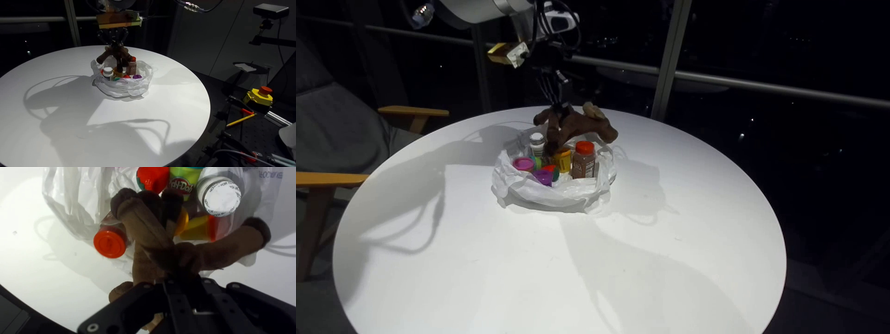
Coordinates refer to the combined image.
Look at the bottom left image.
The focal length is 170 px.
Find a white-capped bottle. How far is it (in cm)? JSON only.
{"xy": [222, 197], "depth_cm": 20.3}
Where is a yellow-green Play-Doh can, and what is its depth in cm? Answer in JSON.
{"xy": [184, 179], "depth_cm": 22.2}
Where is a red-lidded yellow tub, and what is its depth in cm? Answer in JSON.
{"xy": [196, 229], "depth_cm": 26.3}
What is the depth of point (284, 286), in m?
0.36
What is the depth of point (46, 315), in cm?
55.7
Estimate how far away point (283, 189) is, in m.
0.25
